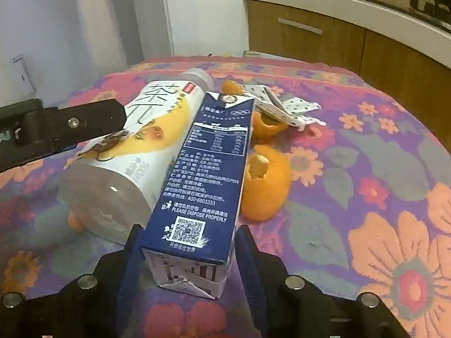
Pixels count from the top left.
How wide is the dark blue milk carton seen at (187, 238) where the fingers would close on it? Maybe 3.7 centimetres.
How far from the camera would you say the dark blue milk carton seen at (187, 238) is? Roughly 10.6 centimetres from the viewpoint.
